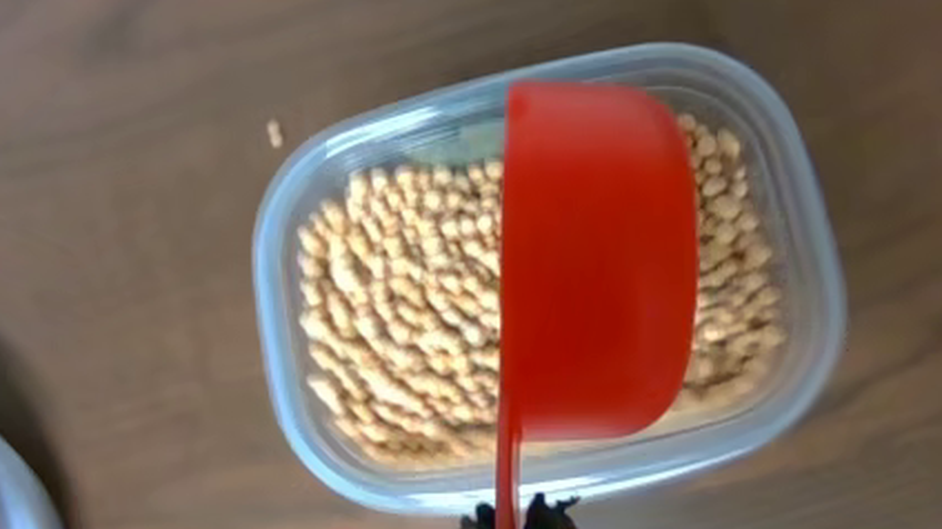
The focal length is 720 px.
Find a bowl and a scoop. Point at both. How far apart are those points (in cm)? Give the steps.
Bowl: at (443, 127), depth ≈ 21.5 cm
Scoop: at (600, 207), depth ≈ 10.2 cm
Gap in the image plane ≈ 5.2 cm
Depth gap = 21.5 - 10.2 = 11.3 cm
Distance = sqrt(gap in the image plane^2 + depth gap^2) = sqrt(5.2^2 + 11.3^2) = 12.4 cm
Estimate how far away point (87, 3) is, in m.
0.322
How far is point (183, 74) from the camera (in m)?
0.309
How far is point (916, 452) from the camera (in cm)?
24.4
